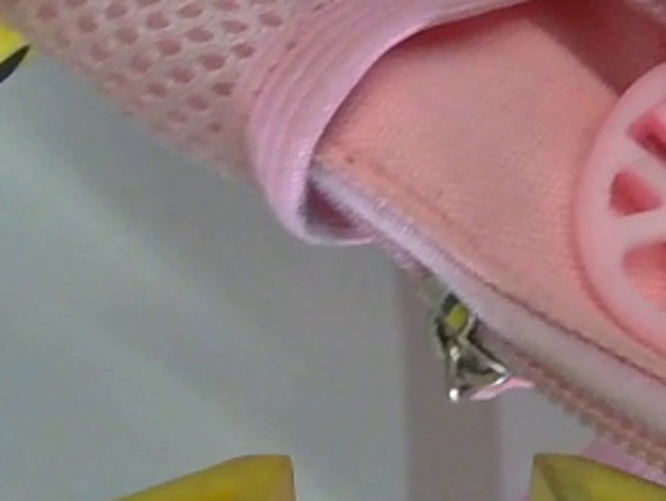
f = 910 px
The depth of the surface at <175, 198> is 0.253 metres.
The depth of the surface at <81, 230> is 0.266 metres.
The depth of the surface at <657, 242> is 0.097 metres.
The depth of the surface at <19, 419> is 0.268 metres.
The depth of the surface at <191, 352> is 0.245 metres.
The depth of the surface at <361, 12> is 0.097 metres.
